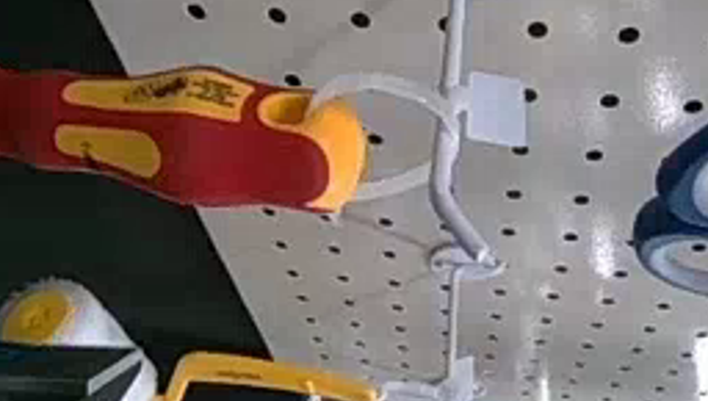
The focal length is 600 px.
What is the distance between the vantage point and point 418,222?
0.283 meters

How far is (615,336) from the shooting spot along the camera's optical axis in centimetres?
34.0

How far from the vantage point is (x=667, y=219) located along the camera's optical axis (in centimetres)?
11.5

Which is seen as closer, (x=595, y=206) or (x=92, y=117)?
(x=92, y=117)

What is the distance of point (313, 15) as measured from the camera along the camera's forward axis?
0.199m

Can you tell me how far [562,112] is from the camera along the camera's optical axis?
0.210 metres

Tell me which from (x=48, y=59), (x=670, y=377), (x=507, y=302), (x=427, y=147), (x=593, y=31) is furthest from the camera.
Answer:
(x=670, y=377)

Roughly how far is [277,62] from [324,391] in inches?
5.85

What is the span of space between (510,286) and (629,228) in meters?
0.078

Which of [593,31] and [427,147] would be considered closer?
[593,31]

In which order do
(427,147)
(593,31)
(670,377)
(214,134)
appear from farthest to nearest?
(670,377), (427,147), (593,31), (214,134)

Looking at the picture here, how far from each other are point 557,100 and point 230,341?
363mm

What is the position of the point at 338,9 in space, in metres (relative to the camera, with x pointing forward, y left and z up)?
(0.196, 0.005, 0.063)

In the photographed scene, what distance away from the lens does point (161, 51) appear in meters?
0.227

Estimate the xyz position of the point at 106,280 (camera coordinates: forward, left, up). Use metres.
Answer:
(0.441, 0.169, -0.055)

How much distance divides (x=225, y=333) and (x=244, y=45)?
31.3 cm

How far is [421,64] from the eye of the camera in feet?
0.678

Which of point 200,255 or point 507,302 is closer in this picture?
point 507,302

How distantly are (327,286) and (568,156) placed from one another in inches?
6.73

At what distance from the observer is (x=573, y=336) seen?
0.347m

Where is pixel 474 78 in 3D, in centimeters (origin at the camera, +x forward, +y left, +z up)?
(13.3, -2.7, 2.8)

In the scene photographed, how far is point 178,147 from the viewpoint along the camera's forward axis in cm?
12.4

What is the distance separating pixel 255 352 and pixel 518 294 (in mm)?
255
